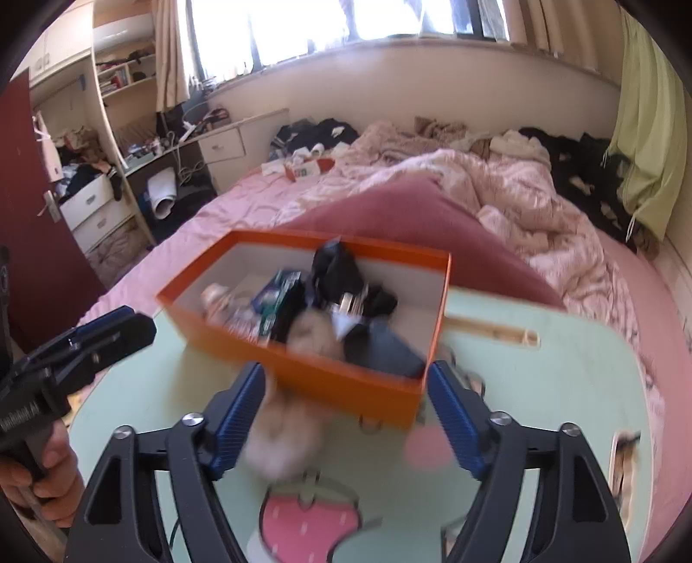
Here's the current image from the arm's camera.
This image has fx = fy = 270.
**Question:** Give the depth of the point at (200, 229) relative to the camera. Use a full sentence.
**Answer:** In this image, the depth of the point at (200, 229) is roughly 83.3 cm.

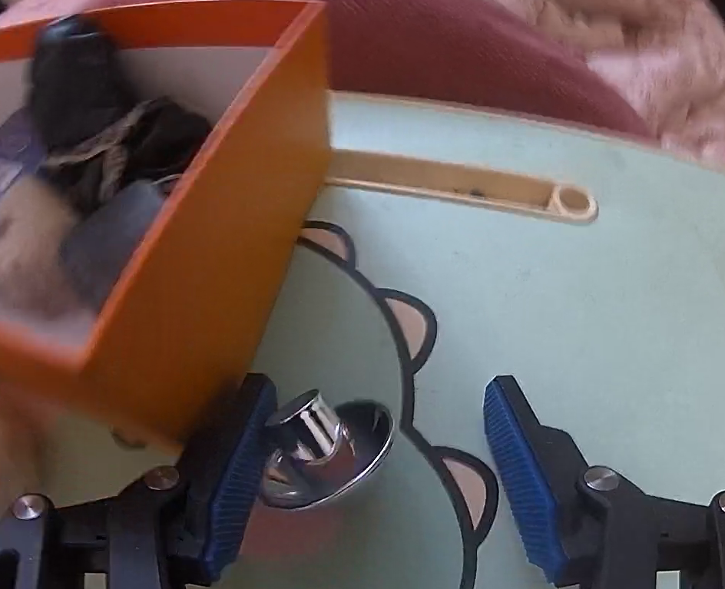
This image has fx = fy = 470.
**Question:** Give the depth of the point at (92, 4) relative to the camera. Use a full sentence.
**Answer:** In this image, the depth of the point at (92, 4) is roughly 23.2 cm.

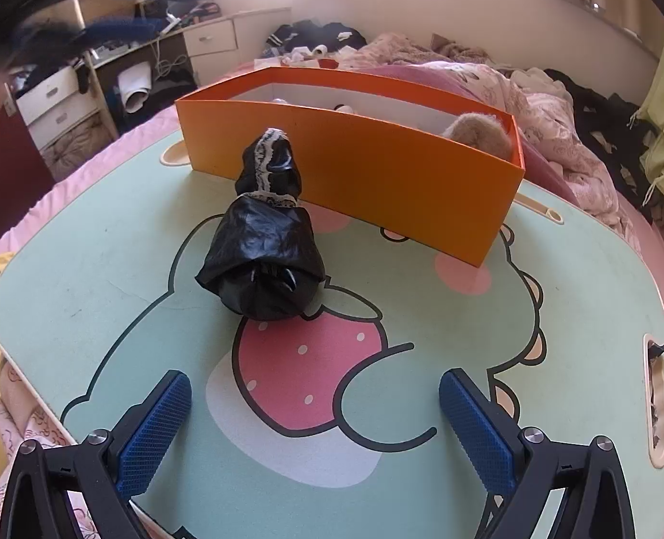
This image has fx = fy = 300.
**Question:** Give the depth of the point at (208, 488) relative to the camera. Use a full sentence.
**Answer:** In this image, the depth of the point at (208, 488) is roughly 8.0 cm.

